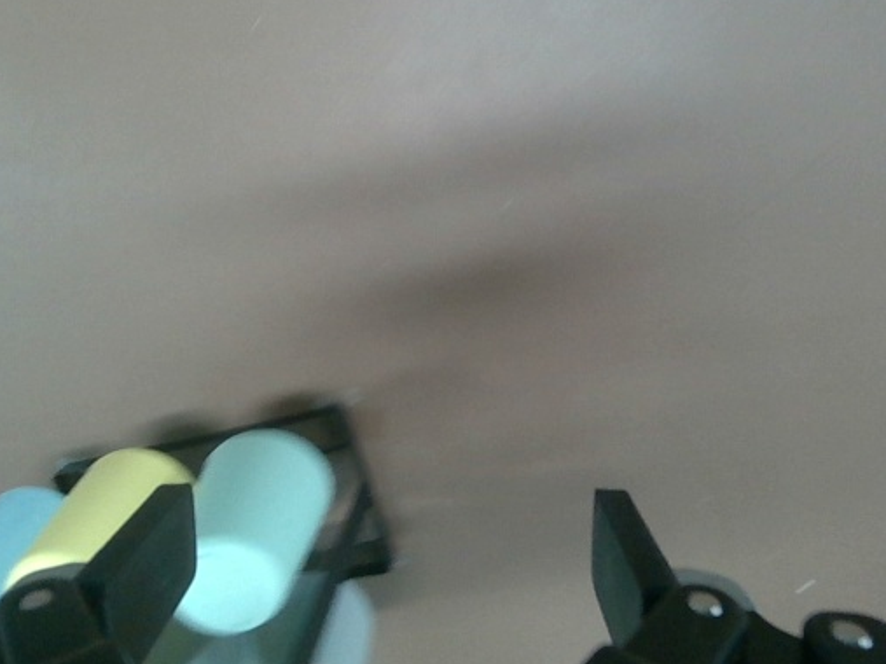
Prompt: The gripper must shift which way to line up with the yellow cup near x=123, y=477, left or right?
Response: left

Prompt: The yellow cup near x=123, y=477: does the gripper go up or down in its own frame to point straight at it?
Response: down

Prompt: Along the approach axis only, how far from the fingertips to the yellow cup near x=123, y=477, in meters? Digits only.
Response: 0.212

